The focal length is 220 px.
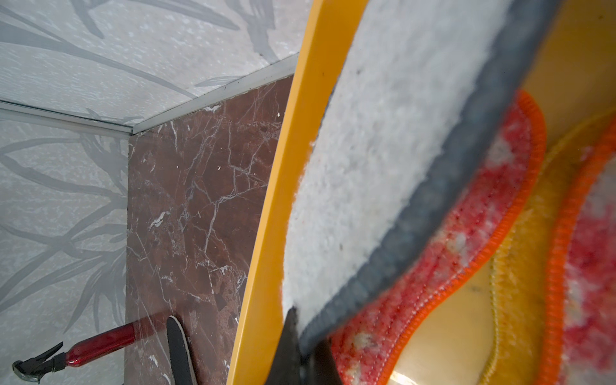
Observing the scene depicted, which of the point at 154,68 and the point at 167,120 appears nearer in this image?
the point at 154,68

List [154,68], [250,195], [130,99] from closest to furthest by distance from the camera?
[250,195], [154,68], [130,99]

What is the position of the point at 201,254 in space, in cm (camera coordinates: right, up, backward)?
(-15.7, -9.0, -34.3)

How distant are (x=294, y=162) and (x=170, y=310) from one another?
42.8 centimetres

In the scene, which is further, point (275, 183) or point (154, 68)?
point (154, 68)

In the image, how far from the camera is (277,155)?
0.460ft

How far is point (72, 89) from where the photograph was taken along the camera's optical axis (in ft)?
1.290

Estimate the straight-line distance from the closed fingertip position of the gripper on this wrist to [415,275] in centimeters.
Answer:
7.5

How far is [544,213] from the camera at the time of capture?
10.2 cm

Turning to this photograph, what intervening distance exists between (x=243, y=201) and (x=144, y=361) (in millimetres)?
510

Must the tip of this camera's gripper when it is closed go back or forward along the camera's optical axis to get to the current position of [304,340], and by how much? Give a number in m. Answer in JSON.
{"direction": "back", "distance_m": 0.023}

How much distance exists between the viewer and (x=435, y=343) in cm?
13.7

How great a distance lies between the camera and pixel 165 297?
1.408ft

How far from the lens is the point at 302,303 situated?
0.265 ft

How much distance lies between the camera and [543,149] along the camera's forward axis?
98 mm

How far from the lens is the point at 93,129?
1.872 feet

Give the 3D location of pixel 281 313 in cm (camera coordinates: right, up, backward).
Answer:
(-1.6, -9.4, -18.1)

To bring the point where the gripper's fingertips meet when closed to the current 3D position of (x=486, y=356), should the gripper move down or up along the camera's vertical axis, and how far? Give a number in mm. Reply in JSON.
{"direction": "down", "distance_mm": 36}

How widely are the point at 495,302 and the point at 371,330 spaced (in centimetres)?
7.2

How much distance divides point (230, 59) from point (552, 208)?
0.318 metres

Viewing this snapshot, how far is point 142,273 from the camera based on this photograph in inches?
20.20

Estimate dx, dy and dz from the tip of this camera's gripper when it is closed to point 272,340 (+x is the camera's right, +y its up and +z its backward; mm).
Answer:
(-25, -66, -89)

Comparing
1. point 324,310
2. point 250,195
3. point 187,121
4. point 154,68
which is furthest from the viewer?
point 187,121

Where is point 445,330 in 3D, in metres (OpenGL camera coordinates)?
(0.090, -0.079, -0.134)

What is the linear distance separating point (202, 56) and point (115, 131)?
0.519 metres

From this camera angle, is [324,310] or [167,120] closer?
[324,310]

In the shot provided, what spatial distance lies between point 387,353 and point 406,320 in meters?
0.027
